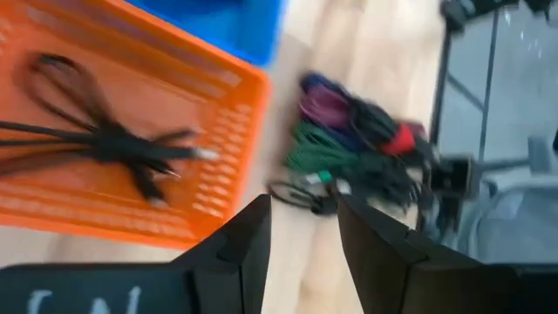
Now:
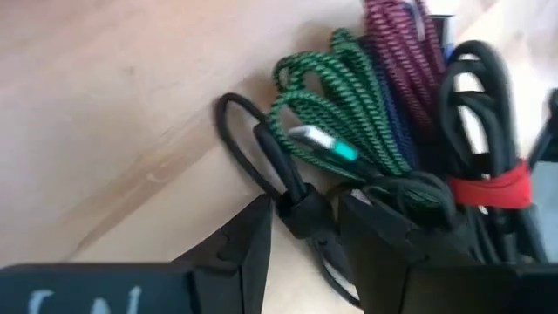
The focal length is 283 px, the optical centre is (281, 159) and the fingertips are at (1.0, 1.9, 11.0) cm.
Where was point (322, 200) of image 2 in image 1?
[332, 202]
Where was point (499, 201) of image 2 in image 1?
[400, 148]
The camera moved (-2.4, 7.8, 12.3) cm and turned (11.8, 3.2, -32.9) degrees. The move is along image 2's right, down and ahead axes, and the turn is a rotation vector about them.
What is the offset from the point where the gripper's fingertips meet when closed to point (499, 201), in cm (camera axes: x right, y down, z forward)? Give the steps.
In image 1: (400, 148)
Lens distortion: small
Corrected for the turn = (400, 148) rotated by (-11.8, -3.2, 32.9) degrees = (357, 267)
Shift in x = 357 - 499 = -142 px
Pixels from centre = 357 - 281 = 76 px
Depth = (focal length · move right - pixels from centre · move ahead) / shift = (283 · (-2.4) - 76 · 12.3) / (-142) = (-679.2 - 934.8) / (-142) = -1614 / (-142) = 11.4 cm
Right of the camera = (x - centre x) · depth / focal length = (499 - 281) · 11.4 / 283 = 8.8 cm
Down from the camera = (y - centre y) · depth / focal length = (201 - 159) · 11.4 / 283 = 1.7 cm
From the fingertips = (right, down, depth) - fingertips = (8.8, 1.7, 11.4) - (1.0, 1.9, 11.0) = (7.8, -0.2, 0.4) cm
Between the fingers? no
